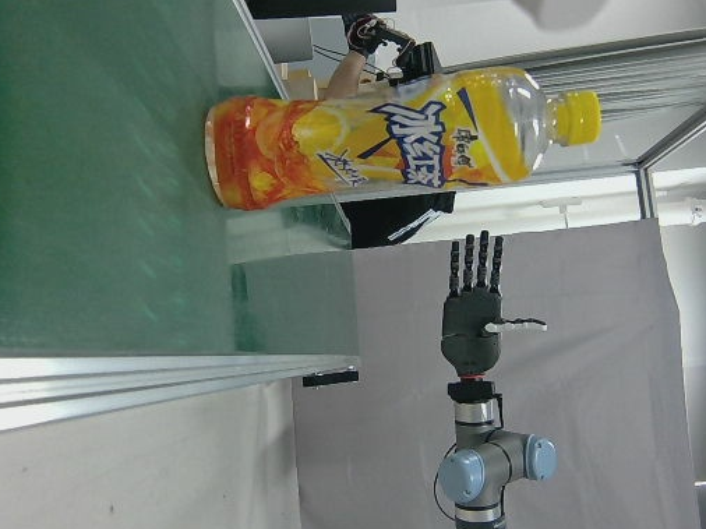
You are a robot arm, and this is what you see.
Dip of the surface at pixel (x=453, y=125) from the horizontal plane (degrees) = 75
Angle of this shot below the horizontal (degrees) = 4
